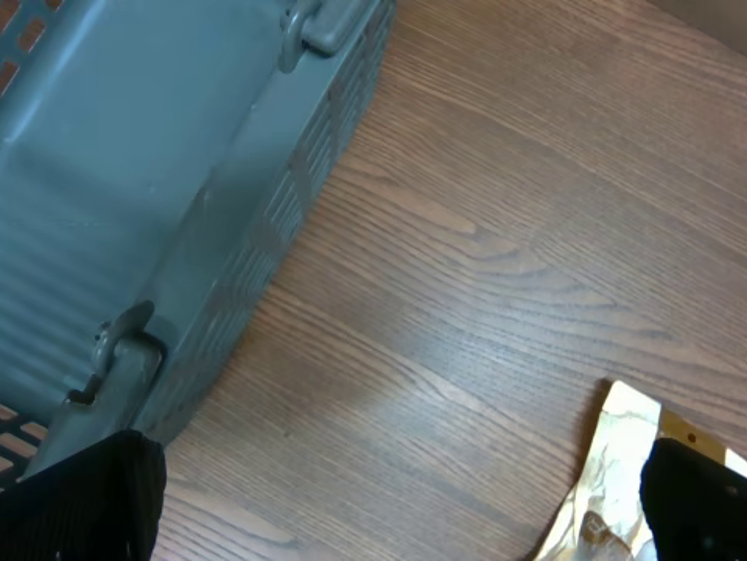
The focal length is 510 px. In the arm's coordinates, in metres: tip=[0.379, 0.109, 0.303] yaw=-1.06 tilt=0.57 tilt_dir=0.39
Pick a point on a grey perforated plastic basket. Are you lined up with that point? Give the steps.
Grey perforated plastic basket: pixel (125, 130)
Where the gripper would land: (366, 366)
Gap right in the picture ≈ -0.196 m
Gap up in the picture ≈ 0.184 m
Picture right, in the arm's axes = (cos(yaw), sin(yaw)) = (cos(-1.06), sin(-1.06)) = (0.489, -0.872)
Picture up, in the arm's axes = (-sin(yaw), cos(yaw)) = (0.872, 0.489)
Move = gap right · picture right + gap up · picture up = -0.196 · (0.489, -0.872) + 0.184 · (0.872, 0.489) = (0.065, 0.261) m
Target = tip + move = (0.379, 0.109) + (0.065, 0.261) = (0.444, 0.370) m
Length of the move = √(0.065² + 0.261²) = 0.269 m
Lined up (within 0.02 m)? 0.269 ≥ 0.02, so no
